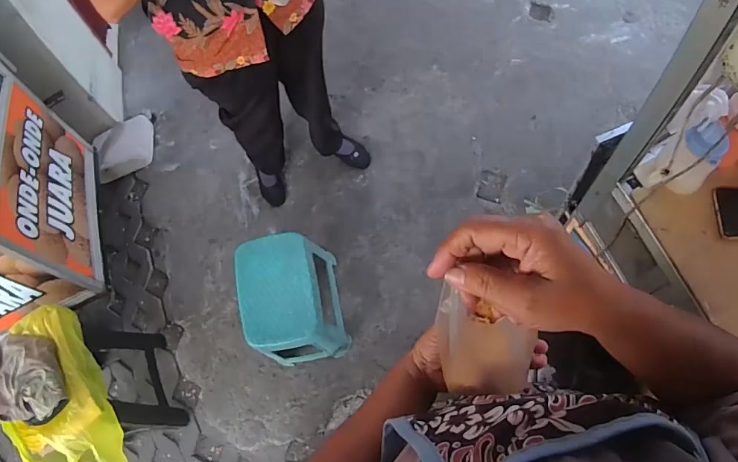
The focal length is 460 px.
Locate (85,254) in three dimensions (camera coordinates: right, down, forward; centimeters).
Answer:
(-97.7, 11.1, 136.0)

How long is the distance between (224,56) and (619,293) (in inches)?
35.10

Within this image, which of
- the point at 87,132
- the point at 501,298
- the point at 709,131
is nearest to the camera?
the point at 501,298

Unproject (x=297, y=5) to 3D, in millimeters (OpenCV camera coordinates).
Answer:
(-165, -483, 907)

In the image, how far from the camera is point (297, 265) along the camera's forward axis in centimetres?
120.5

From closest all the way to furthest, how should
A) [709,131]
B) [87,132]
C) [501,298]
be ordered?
[501,298]
[709,131]
[87,132]

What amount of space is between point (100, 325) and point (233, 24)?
1445 mm

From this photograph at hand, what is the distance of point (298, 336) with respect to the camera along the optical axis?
120.8 centimetres

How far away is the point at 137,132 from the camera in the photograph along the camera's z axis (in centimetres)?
179.8

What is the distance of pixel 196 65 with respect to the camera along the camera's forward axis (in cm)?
91.2

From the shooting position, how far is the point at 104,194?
5.957 feet

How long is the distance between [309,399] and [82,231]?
0.953 m

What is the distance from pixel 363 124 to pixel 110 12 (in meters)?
1.190

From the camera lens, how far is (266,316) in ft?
3.926

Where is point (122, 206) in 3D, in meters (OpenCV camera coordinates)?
(-1.078, -0.077, 1.791)

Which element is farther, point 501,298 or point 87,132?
point 87,132

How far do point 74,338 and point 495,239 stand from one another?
3.991 ft

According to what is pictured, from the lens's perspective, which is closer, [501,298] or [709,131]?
[501,298]

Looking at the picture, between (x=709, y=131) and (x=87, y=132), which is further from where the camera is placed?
(x=87, y=132)

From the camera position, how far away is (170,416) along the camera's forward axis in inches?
56.85

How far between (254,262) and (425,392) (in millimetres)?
825

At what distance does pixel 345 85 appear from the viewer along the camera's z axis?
1837 mm

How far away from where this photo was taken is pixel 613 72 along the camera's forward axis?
5.259 feet
